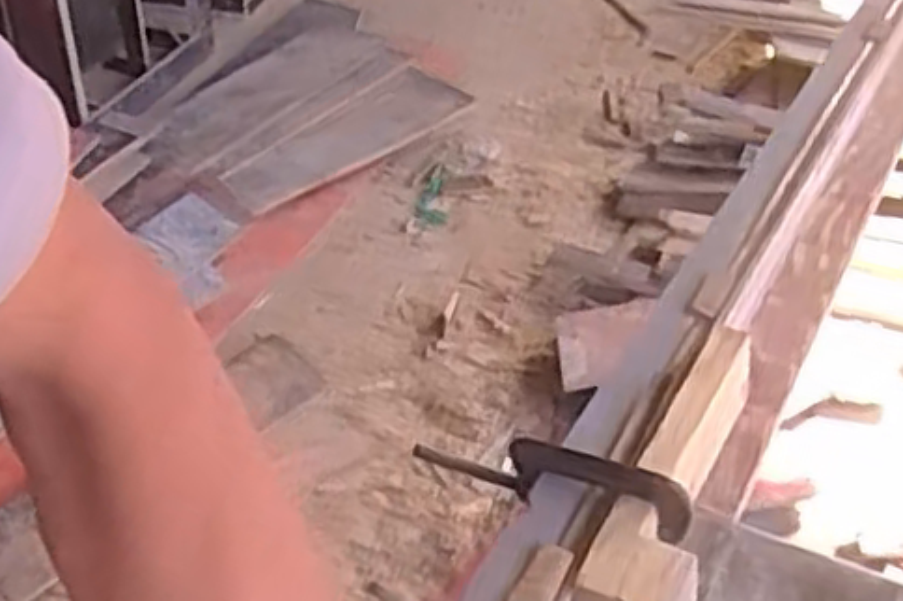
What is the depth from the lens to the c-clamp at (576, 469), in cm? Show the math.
Edge pixels: (413, 445), (690, 527)
Actual span parallel to the image plane ≈ 19.9 cm
Span in the image = sqrt((690 - 413)^2 + (527 - 445)^2) = 289 px
Focal length ≈ 1170 px
Distance from the camera = focal length * actual span / span in the image = 1170 * 19.9 / 289 = 80.6 cm
